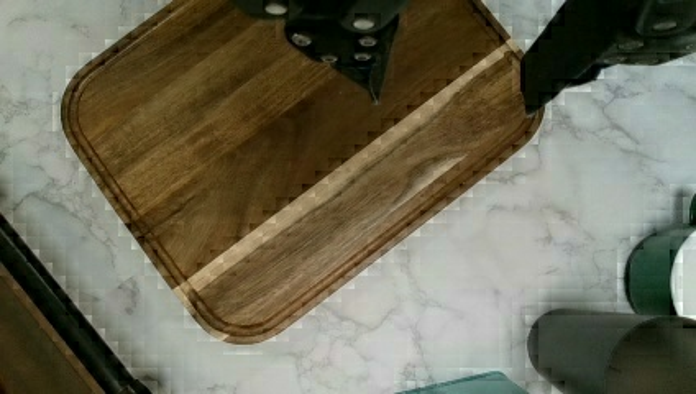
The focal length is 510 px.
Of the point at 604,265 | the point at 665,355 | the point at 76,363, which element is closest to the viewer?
the point at 665,355

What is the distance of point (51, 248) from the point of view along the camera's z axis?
0.475 meters

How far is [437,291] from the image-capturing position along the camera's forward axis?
1.560 feet

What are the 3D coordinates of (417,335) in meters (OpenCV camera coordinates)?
(0.058, 0.134, 0.471)

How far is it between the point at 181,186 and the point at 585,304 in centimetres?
39.3

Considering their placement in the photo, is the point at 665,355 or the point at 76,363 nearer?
the point at 665,355

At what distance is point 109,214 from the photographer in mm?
479

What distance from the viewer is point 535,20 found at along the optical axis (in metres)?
0.499

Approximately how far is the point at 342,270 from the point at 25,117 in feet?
1.103

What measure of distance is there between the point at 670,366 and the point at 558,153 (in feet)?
0.802

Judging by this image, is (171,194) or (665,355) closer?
(665,355)

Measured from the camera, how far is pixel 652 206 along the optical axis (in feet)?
1.601

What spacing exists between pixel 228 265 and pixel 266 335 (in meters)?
0.072

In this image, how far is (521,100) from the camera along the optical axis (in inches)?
18.96

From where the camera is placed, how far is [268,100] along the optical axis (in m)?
0.479

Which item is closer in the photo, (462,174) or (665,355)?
(665,355)

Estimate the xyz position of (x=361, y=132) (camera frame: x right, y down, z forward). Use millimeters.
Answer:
(6, -56, 477)

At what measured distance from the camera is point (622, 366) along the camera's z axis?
327mm

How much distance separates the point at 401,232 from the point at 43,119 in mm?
358

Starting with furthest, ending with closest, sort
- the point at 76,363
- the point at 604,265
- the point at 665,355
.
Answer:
1. the point at 604,265
2. the point at 76,363
3. the point at 665,355

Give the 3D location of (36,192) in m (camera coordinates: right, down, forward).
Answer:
(-0.300, 0.001, 0.479)

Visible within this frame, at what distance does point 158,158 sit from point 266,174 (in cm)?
10.2

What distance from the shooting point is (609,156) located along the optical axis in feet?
1.615
